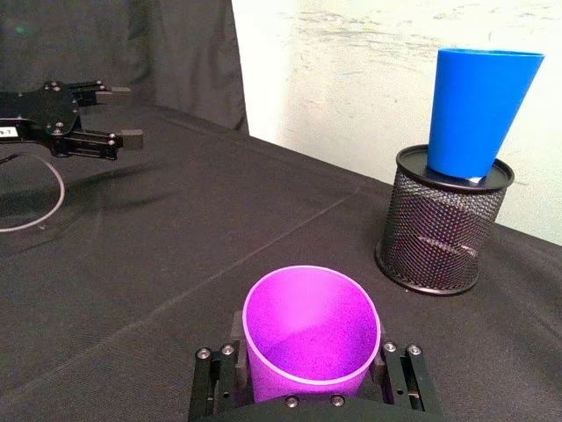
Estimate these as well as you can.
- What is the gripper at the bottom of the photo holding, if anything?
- A purple cup
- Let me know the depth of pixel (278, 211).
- 0.393 meters
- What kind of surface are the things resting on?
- A black cloth-like surface
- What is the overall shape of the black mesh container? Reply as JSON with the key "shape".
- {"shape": "cylinder"}
